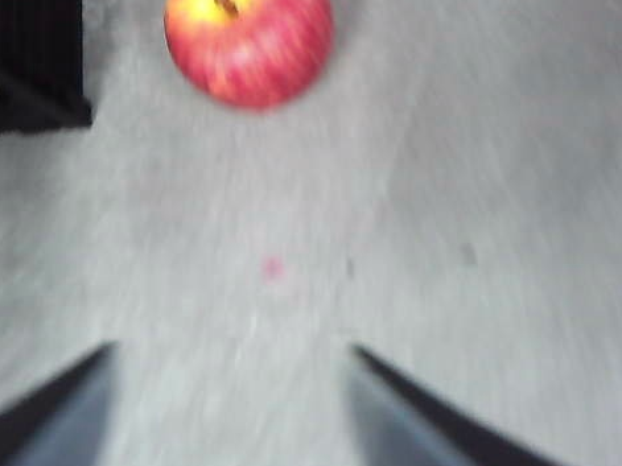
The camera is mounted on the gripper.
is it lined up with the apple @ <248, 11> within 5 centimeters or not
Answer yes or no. no
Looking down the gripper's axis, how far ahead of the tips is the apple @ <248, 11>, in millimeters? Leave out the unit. 142
